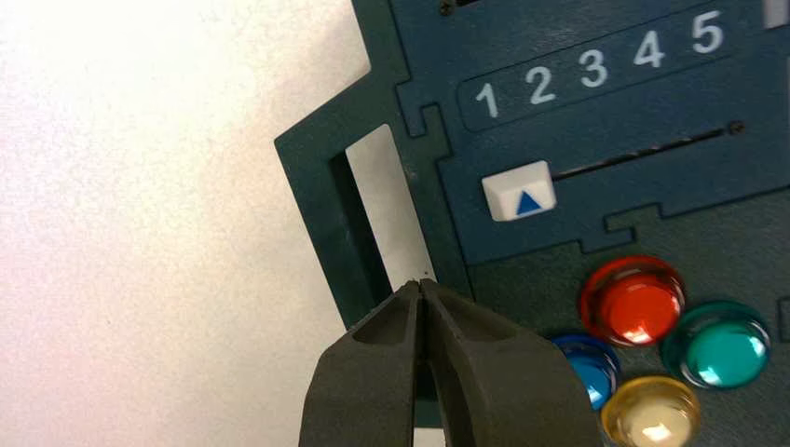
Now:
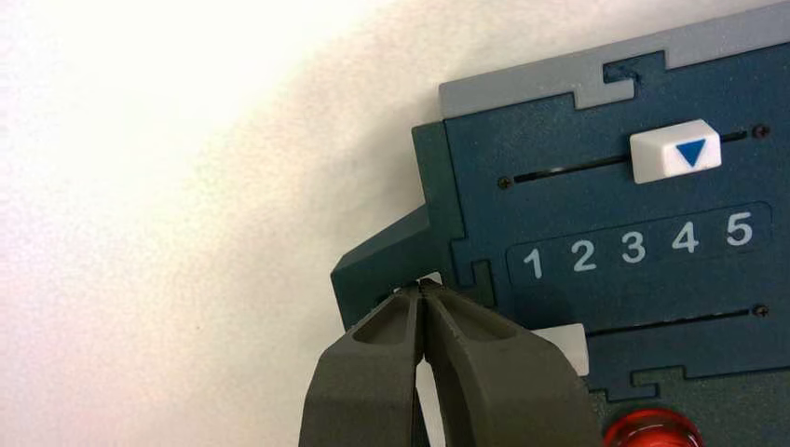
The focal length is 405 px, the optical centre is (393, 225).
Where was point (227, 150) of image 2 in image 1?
[91, 148]
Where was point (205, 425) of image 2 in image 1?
[139, 414]
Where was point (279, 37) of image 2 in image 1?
[110, 28]
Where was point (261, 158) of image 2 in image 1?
[124, 151]
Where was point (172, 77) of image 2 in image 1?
[21, 84]
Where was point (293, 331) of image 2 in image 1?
[196, 313]
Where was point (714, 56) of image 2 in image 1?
out of view
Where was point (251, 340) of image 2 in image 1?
[160, 327]
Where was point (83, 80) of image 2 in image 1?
out of view
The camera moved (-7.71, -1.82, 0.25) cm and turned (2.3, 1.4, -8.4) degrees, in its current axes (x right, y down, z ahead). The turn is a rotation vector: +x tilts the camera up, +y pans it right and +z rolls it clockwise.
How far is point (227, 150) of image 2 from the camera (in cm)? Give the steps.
In image 1: (91, 148)
Lens distortion: small
Without the rotation = (91, 148) rotated by (-2.3, -1.4, 8.4) degrees = (92, 119)
Parallax in x = 92 − 227 = -135 px
Pixels from centre = 92 − 393 = -301 px
Depth = (focal length × move right − pixels from centre × move ahead) / parallax = (405 × (-7.71) − (-301) × 0.25) / (-135) = (-3122.55 − (-75.25)) / (-135) = -3047.3 / (-135) = 22.6 cm
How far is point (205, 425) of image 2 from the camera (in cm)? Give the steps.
In image 1: (139, 414)
Lens distortion: small
Without the rotation = (139, 414) rotated by (-2.3, -1.4, 8.4) degrees = (93, 396)
Parallax in x = 93 − 205 = -112 px
Pixels from centre = 93 − 393 = -300 px
Depth = (focal length × move right − pixels from centre × move ahead) / parallax = (405 × (-7.71) − (-300) × 0.25) / (-112) = (-3122.55 − (-75)) / (-112) = -3047.55 / (-112) = 27.2 cm
